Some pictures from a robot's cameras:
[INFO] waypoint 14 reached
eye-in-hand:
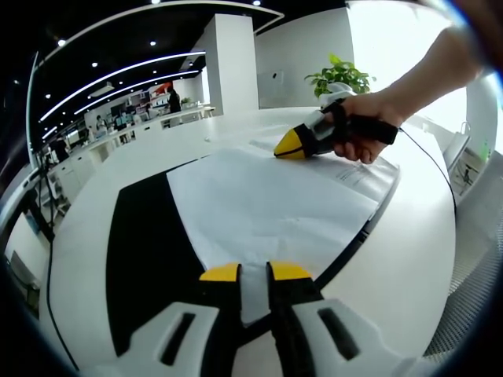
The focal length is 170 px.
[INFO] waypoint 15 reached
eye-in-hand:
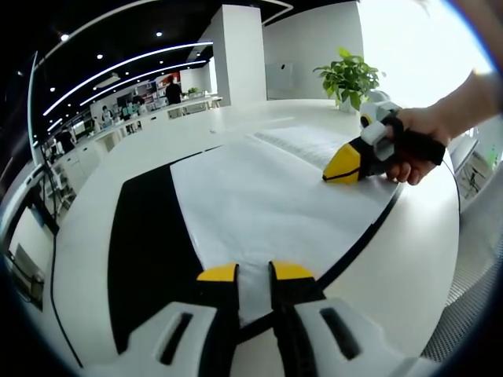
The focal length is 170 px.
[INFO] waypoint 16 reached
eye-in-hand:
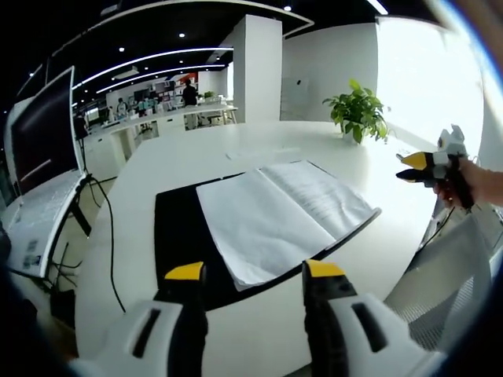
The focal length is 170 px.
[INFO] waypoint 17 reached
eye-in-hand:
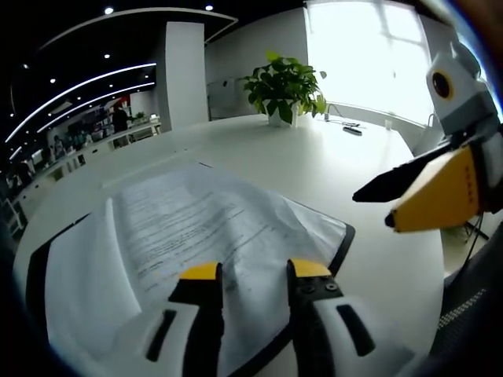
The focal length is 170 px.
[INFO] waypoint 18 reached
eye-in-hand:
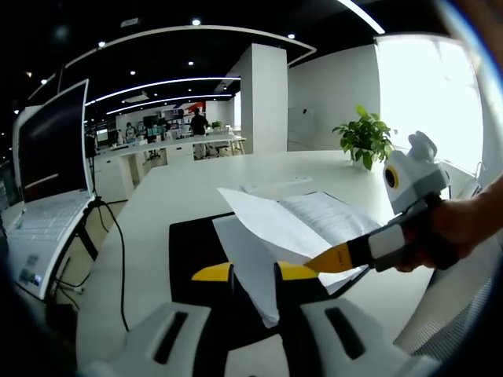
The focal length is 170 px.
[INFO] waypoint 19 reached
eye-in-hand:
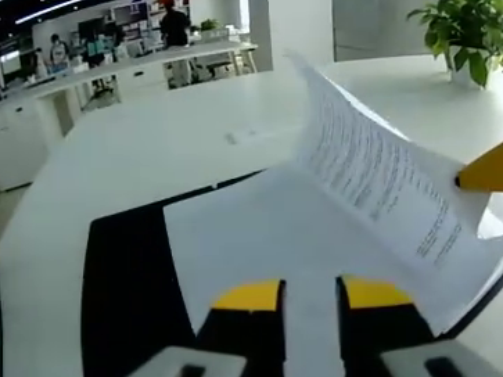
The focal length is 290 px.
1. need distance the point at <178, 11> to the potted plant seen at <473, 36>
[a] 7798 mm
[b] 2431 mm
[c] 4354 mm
[c]
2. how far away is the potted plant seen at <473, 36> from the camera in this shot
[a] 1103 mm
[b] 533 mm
[b]
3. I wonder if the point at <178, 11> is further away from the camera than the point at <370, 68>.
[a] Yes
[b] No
[a]
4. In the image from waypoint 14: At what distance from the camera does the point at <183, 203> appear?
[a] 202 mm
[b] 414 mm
[a]
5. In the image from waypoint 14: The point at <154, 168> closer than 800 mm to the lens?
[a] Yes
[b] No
[a]
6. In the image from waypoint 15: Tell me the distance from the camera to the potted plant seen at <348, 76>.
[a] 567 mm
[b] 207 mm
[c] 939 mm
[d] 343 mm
[a]
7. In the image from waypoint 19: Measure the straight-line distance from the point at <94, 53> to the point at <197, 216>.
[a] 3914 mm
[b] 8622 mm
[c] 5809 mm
[c]
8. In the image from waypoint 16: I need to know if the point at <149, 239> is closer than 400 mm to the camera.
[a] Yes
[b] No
[a]
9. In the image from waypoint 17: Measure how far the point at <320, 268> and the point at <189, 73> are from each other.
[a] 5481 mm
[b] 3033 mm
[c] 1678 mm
[b]
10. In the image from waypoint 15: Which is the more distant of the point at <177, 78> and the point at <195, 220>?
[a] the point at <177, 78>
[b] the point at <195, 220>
[a]
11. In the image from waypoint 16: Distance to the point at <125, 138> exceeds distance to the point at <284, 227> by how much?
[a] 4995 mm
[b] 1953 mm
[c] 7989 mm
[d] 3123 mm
[b]
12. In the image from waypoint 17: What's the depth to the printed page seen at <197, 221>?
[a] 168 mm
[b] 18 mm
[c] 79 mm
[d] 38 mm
[a]
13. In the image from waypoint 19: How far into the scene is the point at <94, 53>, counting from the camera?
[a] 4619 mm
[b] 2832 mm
[a]
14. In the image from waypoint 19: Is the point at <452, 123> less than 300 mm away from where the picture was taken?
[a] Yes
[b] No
[b]
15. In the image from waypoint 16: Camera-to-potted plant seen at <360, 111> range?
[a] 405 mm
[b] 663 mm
[b]
